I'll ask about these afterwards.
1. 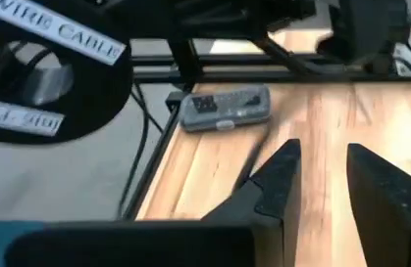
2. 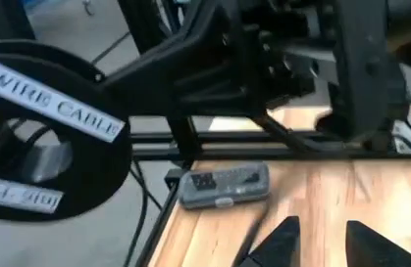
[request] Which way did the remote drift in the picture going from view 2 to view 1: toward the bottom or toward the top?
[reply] toward the top
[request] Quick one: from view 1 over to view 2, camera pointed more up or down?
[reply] up
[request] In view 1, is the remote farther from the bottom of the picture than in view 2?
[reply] yes
